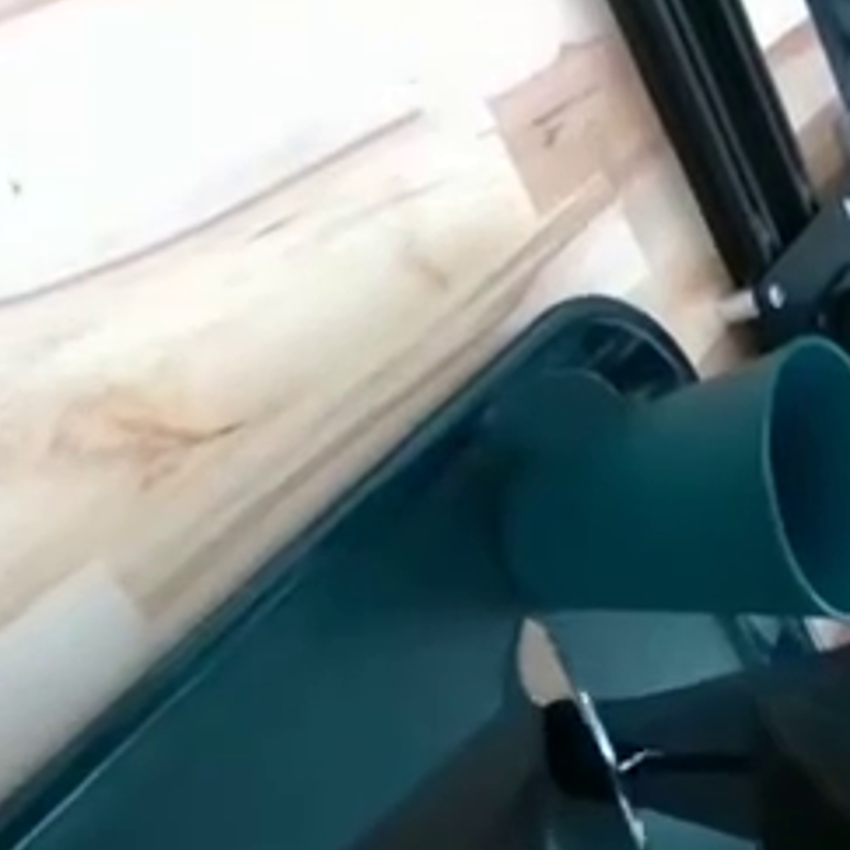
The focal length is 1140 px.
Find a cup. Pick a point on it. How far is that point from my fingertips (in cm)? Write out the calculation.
Where the fingertips would meet: at (647, 751), depth ≈ 11.0 cm
Cup: at (697, 501), depth ≈ 31.3 cm
Forward = object depth - fingertip depth = 31.3 - 11.0 = 20.3 cm
Right of the fingertips ≈ 3.3 cm
Down from the fingertips ≈ -3.3 cm
Distance = √(forward² + right² + down²) = √(20.3² + 3.3² + (-3.3)²) = 20.8 cm
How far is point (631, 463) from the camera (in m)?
0.334
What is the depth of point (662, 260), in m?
0.478
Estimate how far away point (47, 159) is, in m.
0.273
